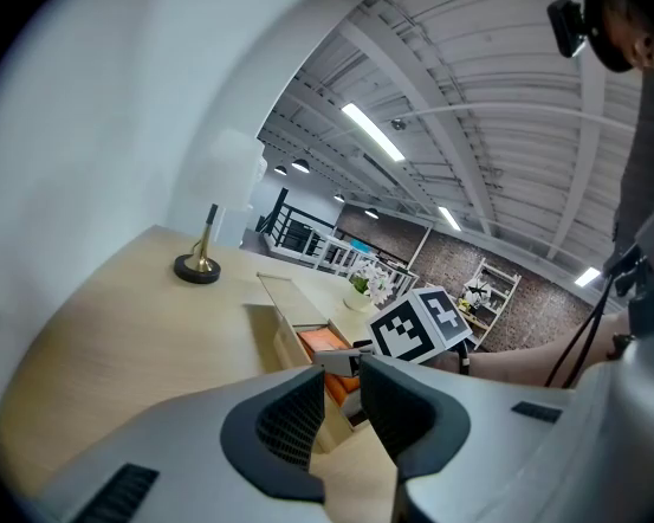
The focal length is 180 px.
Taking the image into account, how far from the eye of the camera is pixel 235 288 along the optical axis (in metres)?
0.48

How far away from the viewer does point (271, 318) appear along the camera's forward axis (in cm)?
42.7

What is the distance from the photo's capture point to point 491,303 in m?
2.75

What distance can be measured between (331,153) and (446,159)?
2.90 m

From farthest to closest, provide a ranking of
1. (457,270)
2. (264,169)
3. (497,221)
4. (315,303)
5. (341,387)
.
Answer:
(457,270) → (497,221) → (264,169) → (315,303) → (341,387)

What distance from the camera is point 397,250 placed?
4.65 metres

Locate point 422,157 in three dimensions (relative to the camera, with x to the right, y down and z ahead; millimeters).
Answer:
(1674, -1887, 2703)

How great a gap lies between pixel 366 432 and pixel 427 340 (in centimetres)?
23.7

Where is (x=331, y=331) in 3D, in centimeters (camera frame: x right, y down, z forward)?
(0.9, 15.1, 36.4)

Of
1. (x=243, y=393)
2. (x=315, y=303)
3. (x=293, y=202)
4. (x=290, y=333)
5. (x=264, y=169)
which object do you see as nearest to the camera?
(x=243, y=393)

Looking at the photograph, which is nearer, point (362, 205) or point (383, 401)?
point (383, 401)

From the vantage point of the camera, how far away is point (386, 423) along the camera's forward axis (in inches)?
2.88

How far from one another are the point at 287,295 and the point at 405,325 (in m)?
0.34

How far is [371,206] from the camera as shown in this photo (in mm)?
5137

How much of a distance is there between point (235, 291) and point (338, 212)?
5.26m

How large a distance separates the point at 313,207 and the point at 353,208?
1229mm

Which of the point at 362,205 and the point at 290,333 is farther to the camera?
the point at 362,205

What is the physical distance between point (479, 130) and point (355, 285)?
2.55 meters

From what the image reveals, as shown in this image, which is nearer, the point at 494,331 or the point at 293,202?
the point at 494,331

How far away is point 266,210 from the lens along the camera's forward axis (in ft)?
16.41

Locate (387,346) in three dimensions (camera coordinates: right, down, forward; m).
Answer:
(0.057, 0.081, 0.153)

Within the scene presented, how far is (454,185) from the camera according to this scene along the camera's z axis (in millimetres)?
2820

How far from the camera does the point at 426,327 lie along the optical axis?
5.20 inches
